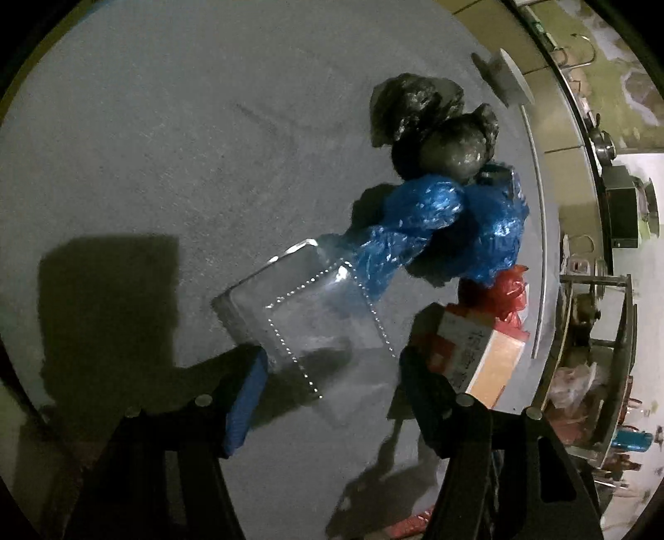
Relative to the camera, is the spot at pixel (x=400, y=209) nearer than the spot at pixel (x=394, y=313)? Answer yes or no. yes
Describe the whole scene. A gripper reaches over a grey surface towards a clear, square-cornered container. Nearby are crumpled black, blue and red plastic bags and a small box. At the right, turned sideways in the view, is what looks like a kitchen, with a counter, a tap and shelves of various items.
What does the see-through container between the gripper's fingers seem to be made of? Clear plastic
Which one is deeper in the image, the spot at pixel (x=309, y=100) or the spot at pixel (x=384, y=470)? the spot at pixel (x=384, y=470)
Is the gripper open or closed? Open
